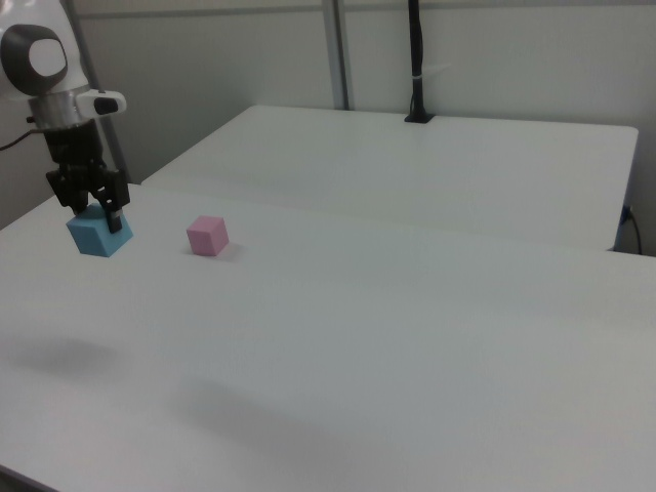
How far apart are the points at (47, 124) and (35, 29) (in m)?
0.139
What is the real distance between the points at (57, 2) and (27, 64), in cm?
13.6
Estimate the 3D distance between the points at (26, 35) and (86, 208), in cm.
30.5
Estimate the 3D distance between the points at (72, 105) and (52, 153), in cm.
8.4
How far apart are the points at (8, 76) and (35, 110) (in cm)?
12.1
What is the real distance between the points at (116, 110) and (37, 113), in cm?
10.7
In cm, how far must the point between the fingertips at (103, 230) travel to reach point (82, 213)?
4.1
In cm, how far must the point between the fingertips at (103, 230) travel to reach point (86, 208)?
4.4
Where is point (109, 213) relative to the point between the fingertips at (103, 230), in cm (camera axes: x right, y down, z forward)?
2.2, -2.5, -3.3
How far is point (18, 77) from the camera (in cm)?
77.5
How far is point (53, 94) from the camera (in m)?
0.870
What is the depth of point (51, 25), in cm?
84.0
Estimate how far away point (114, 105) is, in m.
0.913
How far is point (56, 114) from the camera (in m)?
0.881
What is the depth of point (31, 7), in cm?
81.8
